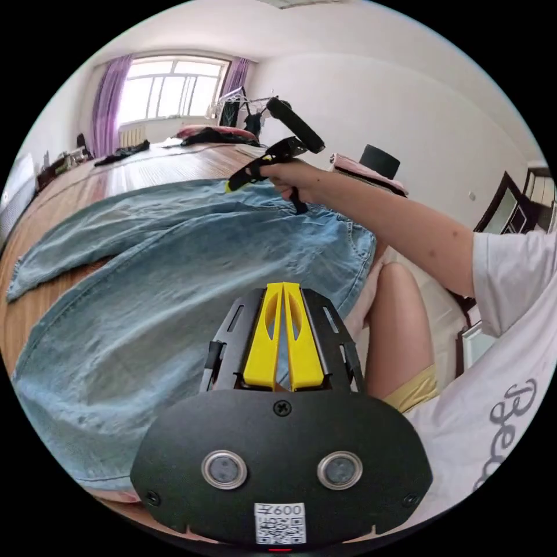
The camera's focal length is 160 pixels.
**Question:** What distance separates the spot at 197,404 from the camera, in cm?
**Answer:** 4.5

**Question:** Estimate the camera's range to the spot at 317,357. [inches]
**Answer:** 2.8

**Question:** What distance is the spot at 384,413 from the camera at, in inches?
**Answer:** 1.7

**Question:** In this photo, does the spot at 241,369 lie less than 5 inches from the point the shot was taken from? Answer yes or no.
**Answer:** yes

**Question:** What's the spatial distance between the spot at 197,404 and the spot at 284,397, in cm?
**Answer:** 3.2

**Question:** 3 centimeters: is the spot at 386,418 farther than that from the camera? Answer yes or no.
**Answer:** yes

